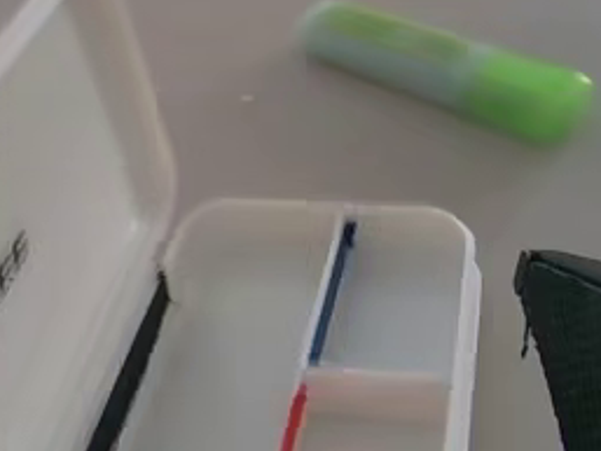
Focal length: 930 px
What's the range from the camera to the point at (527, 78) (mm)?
323
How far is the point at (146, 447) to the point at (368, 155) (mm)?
125
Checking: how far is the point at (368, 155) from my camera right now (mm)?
316
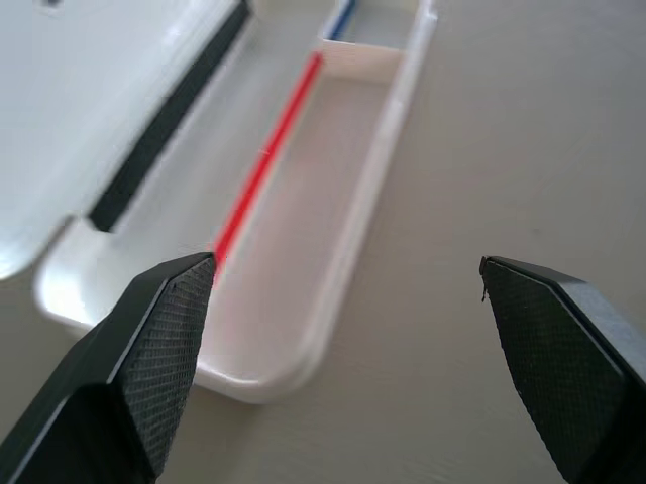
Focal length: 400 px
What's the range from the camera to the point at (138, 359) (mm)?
61
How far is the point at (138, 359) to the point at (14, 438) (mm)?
18
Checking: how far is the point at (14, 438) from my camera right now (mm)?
54
